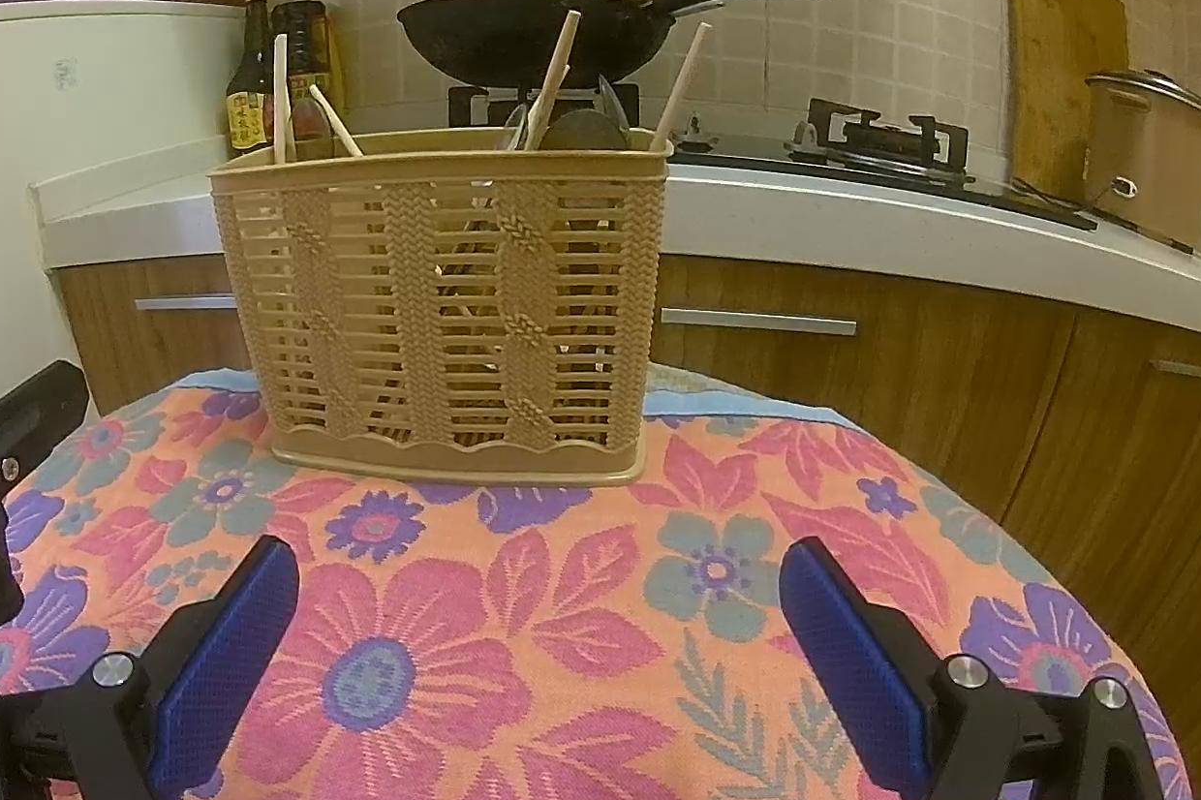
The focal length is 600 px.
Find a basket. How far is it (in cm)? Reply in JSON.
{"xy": [446, 307], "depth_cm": 22.6}
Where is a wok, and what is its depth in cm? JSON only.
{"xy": [478, 36], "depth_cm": 51.7}
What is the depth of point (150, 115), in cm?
59.1
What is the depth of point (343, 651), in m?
0.18
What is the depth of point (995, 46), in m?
0.68
